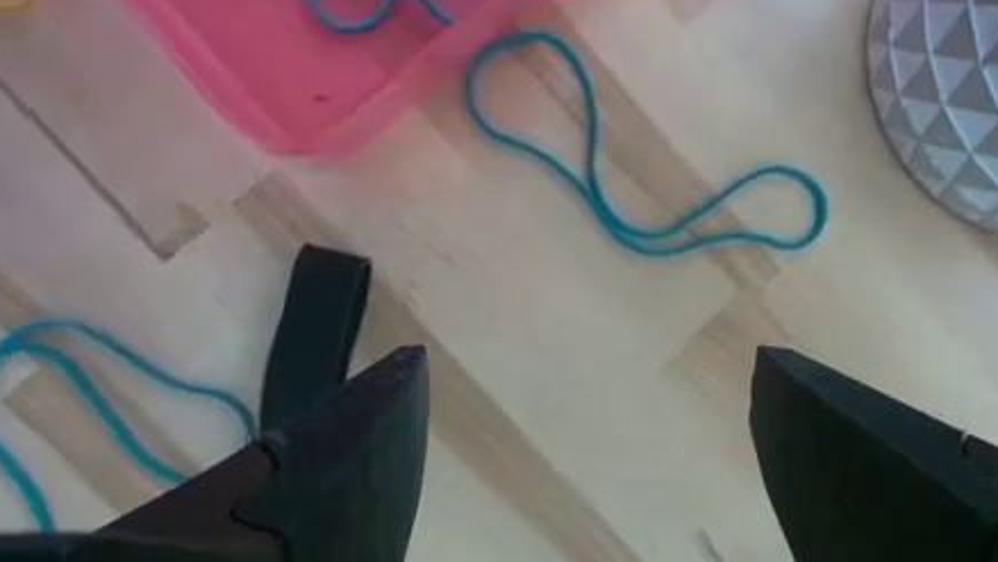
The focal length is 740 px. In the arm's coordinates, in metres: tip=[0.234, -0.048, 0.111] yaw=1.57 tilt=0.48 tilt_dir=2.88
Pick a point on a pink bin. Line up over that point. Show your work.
Pink bin: pixel (308, 87)
Where the gripper would land: (516, 359)
Gap right in the image ~ -0.066 m
Gap up in the image ~ 0.084 m
Image right, in the arm's axes = (cos(yaw), sin(yaw)) = (cos(1.57), sin(1.57)) = (0.001, 1.000)
Image up, in the arm's axes = (-sin(yaw), cos(yaw)) = (-1.000, 0.001)
Move = gap right * image right + gap up * image up = -0.066 * (0.001, 1.000) + 0.084 * (-1.000, 0.001) = (-0.084, -0.066) m
New position = tip + move = (0.234, -0.048) + (-0.084, -0.066) = (0.150, -0.114) m
Length of the move = sqrt((-0.084)**2 + (-0.066)**2) = 0.107 m
Lined up already (within 0.02 m)? 0.107 >= 0.02, so no
